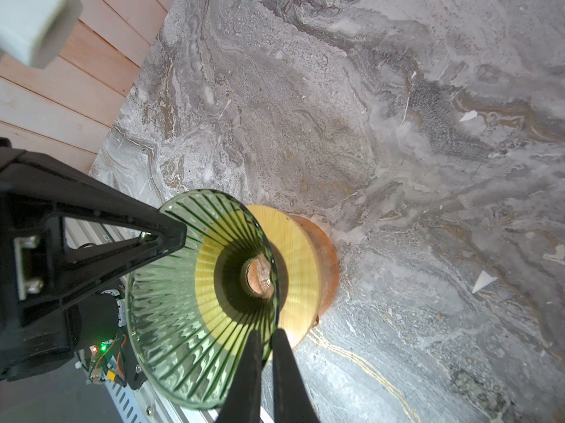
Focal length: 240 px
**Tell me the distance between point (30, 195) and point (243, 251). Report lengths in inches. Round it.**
5

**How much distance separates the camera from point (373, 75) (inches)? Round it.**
10

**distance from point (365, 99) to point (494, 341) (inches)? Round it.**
9

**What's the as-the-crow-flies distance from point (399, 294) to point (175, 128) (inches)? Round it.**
14

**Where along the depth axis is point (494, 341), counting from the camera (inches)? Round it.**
8

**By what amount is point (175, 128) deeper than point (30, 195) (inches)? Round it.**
11

